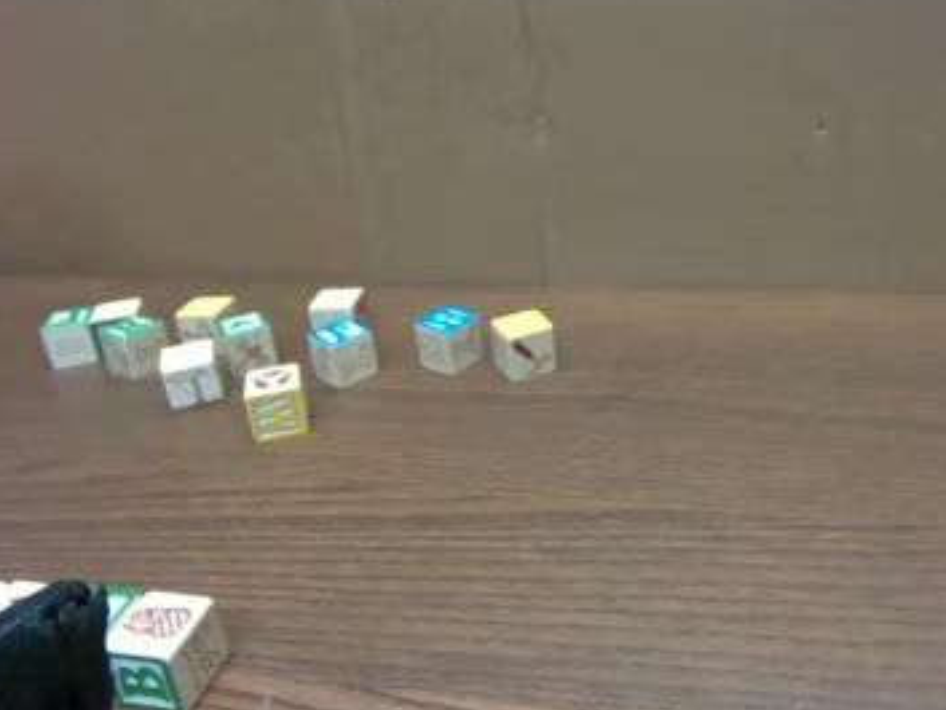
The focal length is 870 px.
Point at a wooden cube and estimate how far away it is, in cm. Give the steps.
Location: (446, 330)
Endpoints: (448, 306), (448, 373)
Apparent size = 373 - 306 = 67 px
Actual size ≈ 4.2 cm
Depth = focal length × actual size / apparent size = 870 × 4.2 / 67 = 54.5 cm
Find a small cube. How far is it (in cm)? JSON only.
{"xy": [164, 639], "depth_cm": 31.4}
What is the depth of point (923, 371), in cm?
50.5
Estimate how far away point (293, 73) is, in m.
0.64
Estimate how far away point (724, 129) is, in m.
0.58
